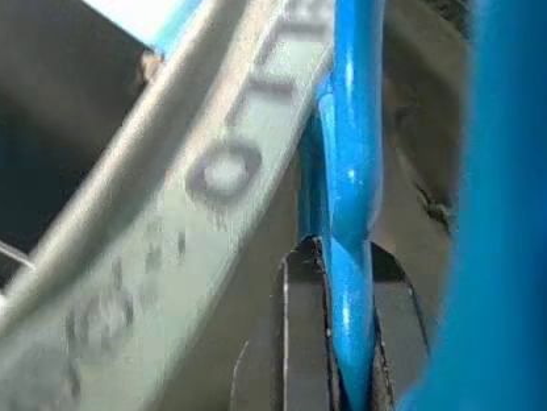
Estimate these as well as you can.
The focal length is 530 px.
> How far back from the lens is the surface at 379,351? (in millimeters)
Approximately 71 millimeters
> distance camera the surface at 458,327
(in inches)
Approximately 2.1 inches
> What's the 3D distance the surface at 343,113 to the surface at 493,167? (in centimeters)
Approximately 3.1 centimeters
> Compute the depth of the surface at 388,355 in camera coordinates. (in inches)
Approximately 2.7 inches
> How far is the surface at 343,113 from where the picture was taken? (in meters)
Approximately 0.074 meters
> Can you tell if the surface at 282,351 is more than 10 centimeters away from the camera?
No
